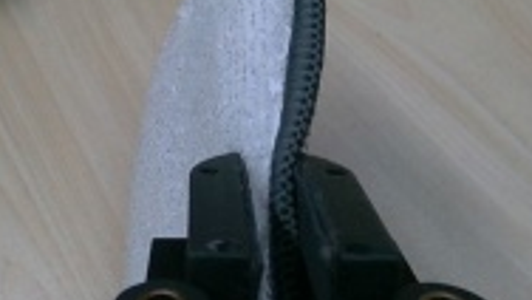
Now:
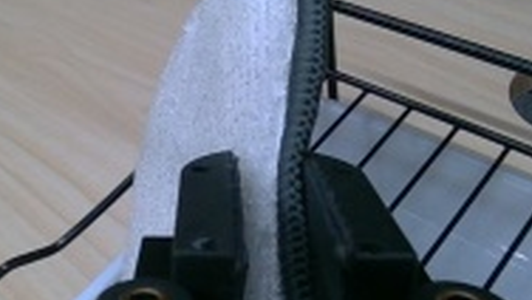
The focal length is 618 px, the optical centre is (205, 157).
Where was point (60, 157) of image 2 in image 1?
out of view
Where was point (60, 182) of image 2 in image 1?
out of view
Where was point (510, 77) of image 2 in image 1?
out of view
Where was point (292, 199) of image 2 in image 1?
on the gripper
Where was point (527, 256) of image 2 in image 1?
out of view
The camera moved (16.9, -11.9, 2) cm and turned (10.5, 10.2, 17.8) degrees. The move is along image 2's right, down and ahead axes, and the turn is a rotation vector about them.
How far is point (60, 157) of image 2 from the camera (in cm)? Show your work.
In image 1: out of view, so can't triangulate
Depth by eye ~ 28.5 cm
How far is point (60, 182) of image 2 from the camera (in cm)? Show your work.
In image 1: out of view, so can't triangulate
Depth by eye ~ 27.4 cm
